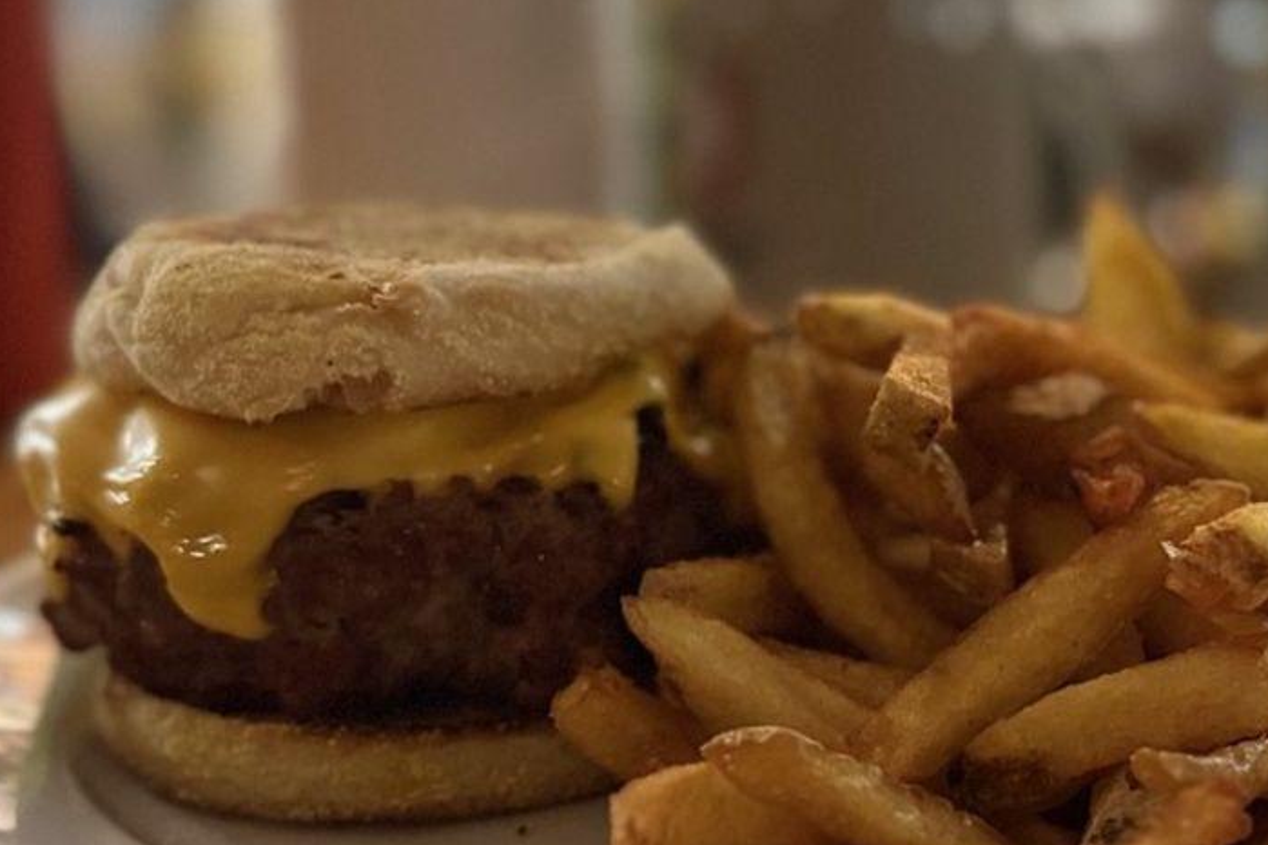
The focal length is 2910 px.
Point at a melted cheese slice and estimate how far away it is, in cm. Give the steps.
Pixel: (302, 459)
Edges: (33, 499), (702, 436)
Span in pixels = √((702 − 33)² + (499 − 436)²) = 672 px
Real span ≈ 10.2 cm
Depth = focal length × real span / span in pixels = 2910 × 10.2 / 672 = 44.2 cm
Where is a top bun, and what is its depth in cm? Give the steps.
Pixel: (385, 307)
Edges: (75, 329), (728, 289)
Span in pixels = √((728 − 75)² + (329 − 289)²) = 654 px
Real span ≈ 10.0 cm
Depth = focal length × real span / span in pixels = 2910 × 10.0 / 654 = 44.5 cm
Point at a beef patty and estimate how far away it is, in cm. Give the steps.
Pixel: (403, 599)
Edges: (71, 644), (735, 541)
Span in pixels = √((735 − 71)² + (644 − 541)²) = 672 px
Real span ≈ 10.3 cm
Depth = focal length × real span / span in pixels = 2910 × 10.3 / 672 = 44.6 cm
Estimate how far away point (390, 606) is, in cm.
44.3
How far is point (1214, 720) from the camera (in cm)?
38.9
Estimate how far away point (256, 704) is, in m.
0.449
